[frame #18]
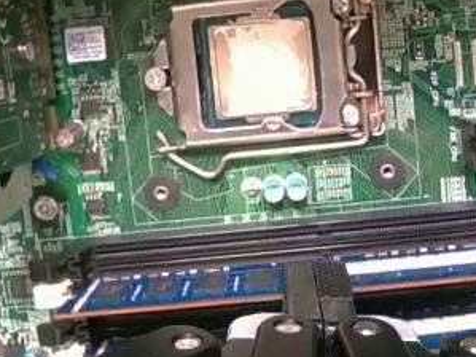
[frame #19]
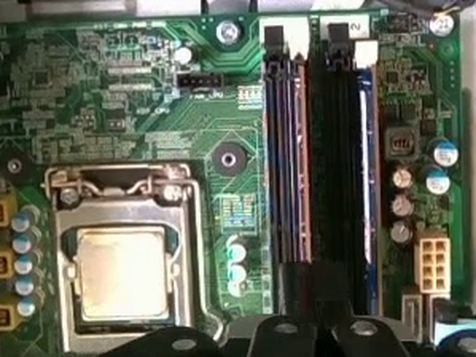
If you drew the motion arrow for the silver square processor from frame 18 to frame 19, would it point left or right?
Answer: Left.
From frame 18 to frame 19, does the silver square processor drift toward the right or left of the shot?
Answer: Left.
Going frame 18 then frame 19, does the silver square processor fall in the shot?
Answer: Yes.
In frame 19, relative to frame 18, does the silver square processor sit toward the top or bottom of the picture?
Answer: Bottom.
